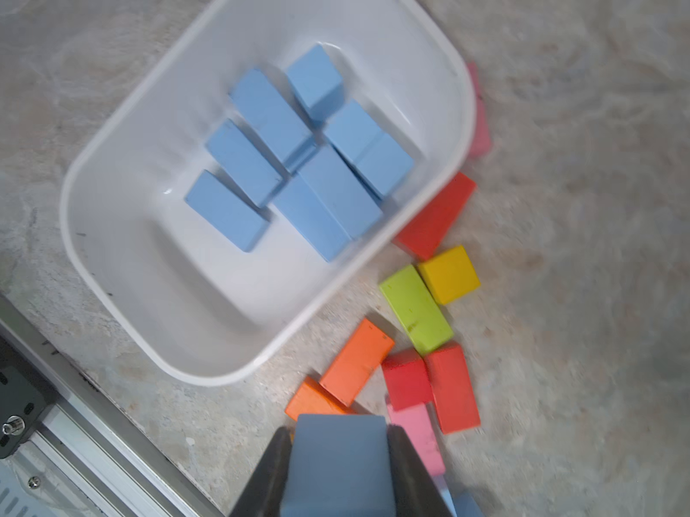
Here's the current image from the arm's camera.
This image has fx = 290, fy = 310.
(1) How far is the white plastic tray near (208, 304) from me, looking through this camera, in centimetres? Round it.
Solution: 24cm.
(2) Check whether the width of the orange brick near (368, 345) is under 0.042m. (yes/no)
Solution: Yes.
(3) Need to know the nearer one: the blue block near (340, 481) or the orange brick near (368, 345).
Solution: The blue block.
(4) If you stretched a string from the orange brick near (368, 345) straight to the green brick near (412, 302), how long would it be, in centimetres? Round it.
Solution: 4cm.
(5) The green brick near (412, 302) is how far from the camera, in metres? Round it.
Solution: 0.22m.
